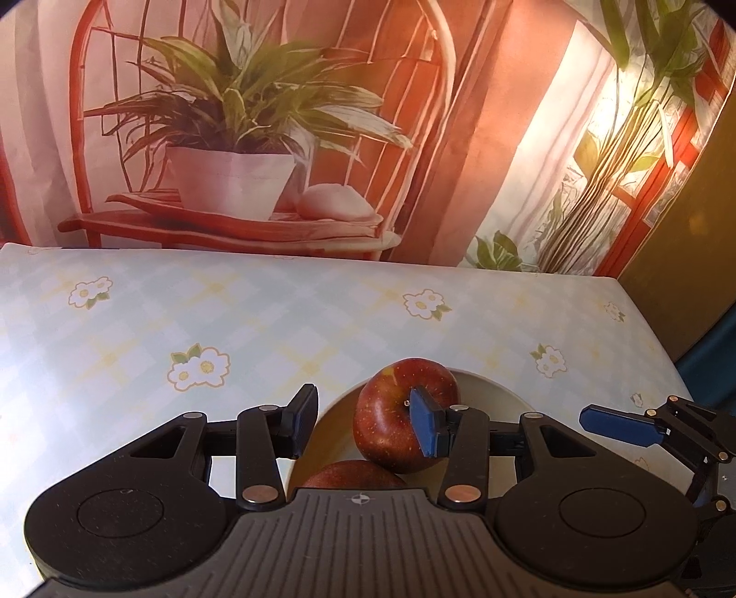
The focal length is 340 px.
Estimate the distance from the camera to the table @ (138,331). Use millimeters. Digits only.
223
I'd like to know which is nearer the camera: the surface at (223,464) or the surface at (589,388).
surface at (223,464)
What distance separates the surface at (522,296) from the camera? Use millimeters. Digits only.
356
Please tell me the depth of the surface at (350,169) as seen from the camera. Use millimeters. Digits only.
344
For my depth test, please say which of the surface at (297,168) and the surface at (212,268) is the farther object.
surface at (297,168)
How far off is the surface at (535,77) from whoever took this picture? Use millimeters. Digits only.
274
